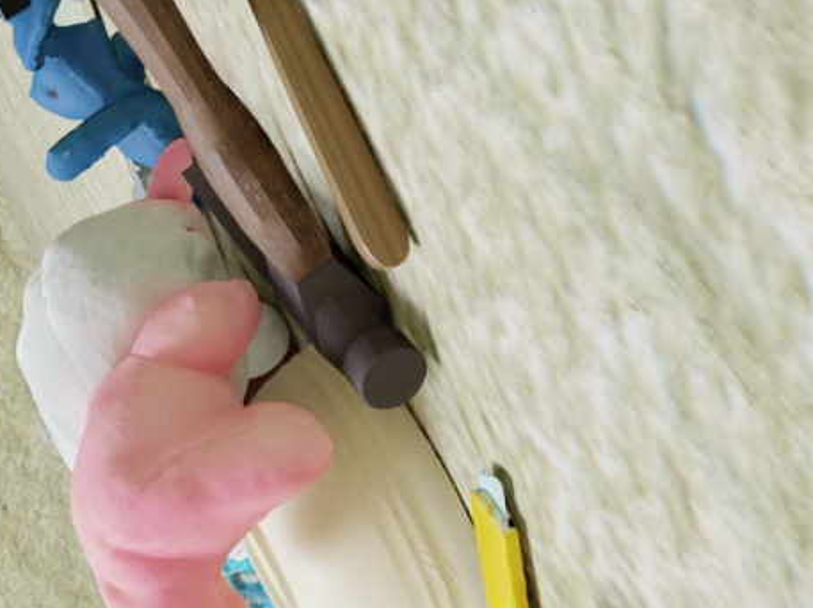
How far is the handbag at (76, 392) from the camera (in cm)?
80.4
